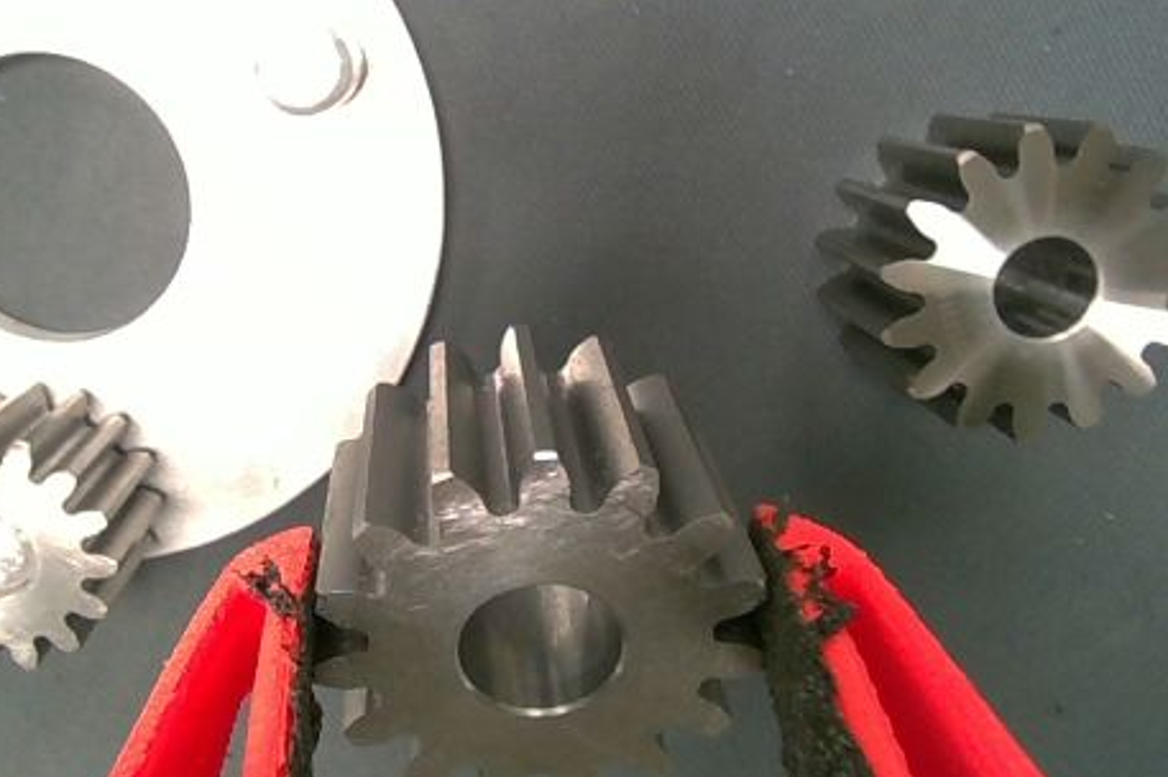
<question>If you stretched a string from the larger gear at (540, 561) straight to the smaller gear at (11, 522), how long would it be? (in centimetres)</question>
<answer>11.0</answer>
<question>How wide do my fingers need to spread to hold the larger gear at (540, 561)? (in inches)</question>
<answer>1.5</answer>
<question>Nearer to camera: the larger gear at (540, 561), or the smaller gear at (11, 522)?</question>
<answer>larger gear</answer>
